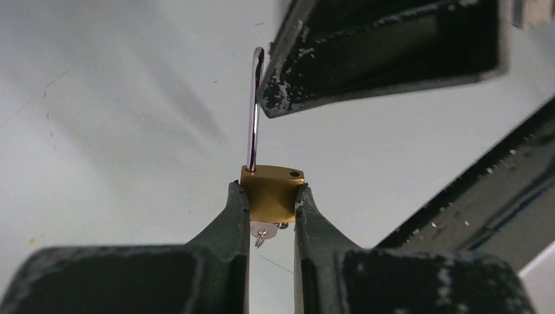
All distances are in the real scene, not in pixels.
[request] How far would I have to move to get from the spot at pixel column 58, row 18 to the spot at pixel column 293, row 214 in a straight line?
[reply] 27.2 centimetres
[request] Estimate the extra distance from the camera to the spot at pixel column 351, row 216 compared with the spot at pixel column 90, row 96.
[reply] 4.3 centimetres
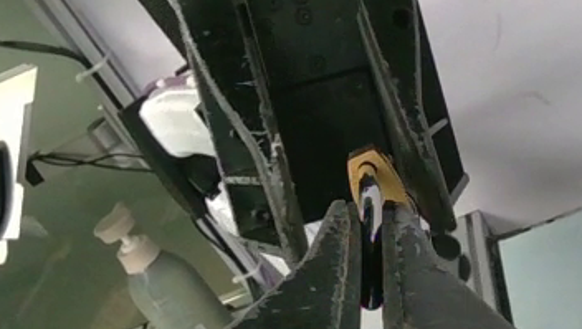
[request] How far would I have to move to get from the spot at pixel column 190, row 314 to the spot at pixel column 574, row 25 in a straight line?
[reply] 56.9 centimetres
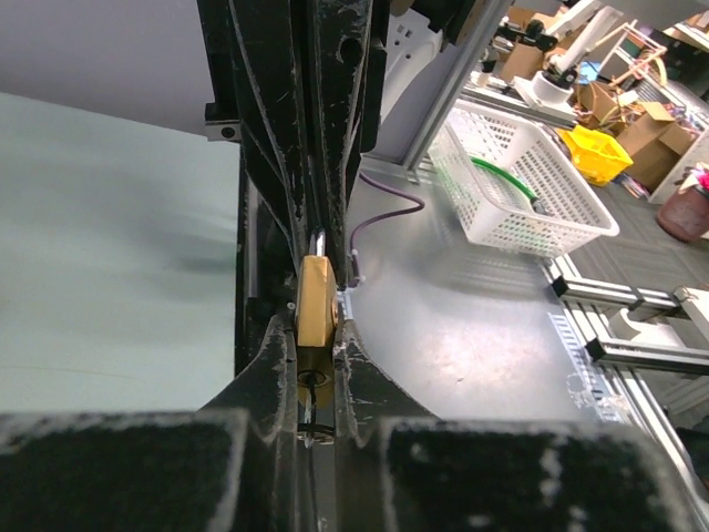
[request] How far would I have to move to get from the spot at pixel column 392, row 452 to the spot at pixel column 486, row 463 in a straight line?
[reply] 0.6 centimetres
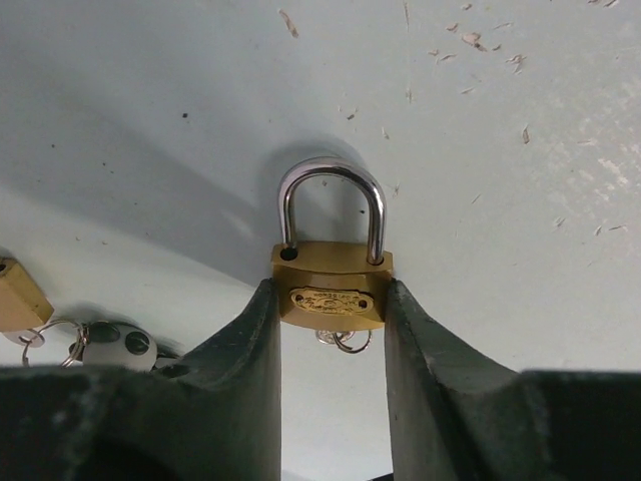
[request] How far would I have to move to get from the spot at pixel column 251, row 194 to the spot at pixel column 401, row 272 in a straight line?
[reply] 5.5 centimetres
